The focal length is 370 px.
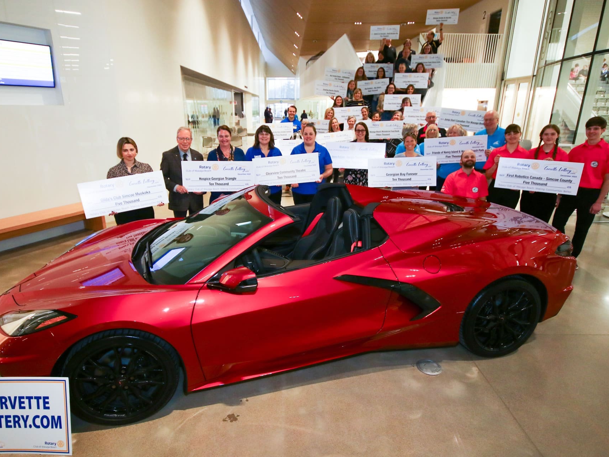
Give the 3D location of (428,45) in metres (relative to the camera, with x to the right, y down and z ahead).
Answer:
(3.07, -4.54, 9.20)

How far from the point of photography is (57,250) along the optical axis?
16.9 feet

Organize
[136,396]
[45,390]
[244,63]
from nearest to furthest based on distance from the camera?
[45,390] → [136,396] → [244,63]

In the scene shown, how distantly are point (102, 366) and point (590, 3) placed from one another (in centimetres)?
1323

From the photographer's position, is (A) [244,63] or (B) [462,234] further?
(A) [244,63]

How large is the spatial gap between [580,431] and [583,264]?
3.34 metres

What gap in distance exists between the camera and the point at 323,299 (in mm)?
2249

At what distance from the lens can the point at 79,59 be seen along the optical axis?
5.68m

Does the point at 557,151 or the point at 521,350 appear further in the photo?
the point at 557,151

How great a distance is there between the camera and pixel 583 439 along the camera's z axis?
2195mm

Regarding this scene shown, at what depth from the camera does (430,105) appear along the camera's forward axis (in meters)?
12.6

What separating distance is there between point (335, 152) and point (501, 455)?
4050 mm

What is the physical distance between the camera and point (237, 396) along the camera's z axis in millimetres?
2454

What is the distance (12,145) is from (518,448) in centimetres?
653

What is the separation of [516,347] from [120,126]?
6.69 meters

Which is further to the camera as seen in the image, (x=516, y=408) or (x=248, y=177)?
(x=248, y=177)

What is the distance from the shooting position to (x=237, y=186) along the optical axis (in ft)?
14.4

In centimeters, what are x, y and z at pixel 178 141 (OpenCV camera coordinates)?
(-146, -100, 417)

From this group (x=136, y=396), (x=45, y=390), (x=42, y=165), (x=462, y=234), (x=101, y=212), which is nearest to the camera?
(x=45, y=390)

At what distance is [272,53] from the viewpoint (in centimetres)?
3776

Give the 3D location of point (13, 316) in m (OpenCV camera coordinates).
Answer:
(-1.63, 0.49, 1.99)

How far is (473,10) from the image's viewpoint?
16154 millimetres

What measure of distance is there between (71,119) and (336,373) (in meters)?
5.67
